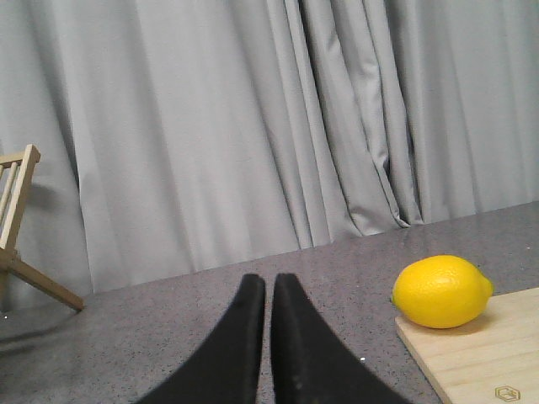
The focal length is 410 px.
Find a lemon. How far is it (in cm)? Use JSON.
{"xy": [440, 290], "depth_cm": 37.2}
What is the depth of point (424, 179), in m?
0.746
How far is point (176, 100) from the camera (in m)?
0.728
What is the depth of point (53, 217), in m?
0.706
